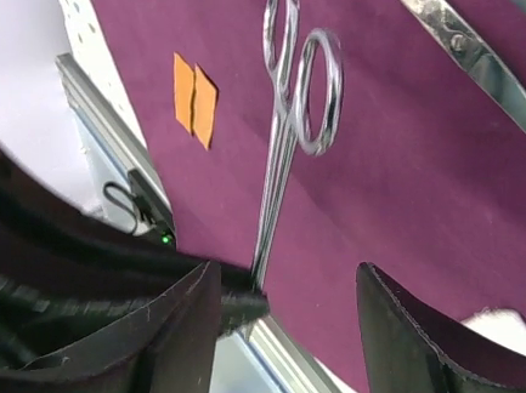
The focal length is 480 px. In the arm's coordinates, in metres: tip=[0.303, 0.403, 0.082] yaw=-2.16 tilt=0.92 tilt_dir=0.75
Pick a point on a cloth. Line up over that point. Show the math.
Cloth: at (430, 188)
Where the gripper would land: (423, 194)
Offset right in the picture ≈ 0.003 m
Offset up in the picture ≈ 0.004 m
Picture right, in the arm's axes = (cos(yaw), sin(yaw)) = (cos(-2.16), sin(-2.16)) = (-0.556, -0.831)
Picture up, in the arm's axes = (-sin(yaw), cos(yaw)) = (0.831, -0.556)
Move = offset right · picture right + offset up · picture up = 0.003 · (-0.556, -0.831) + 0.004 · (0.831, -0.556) = (0.002, -0.005) m
Target = tip + move = (0.303, 0.403) + (0.002, -0.005) = (0.305, 0.398) m
Length of the move = √(0.002² + (-0.005)²) = 0.005 m
Lined up before moving (within 0.02 m)? 0.005 < 0.02, so yes
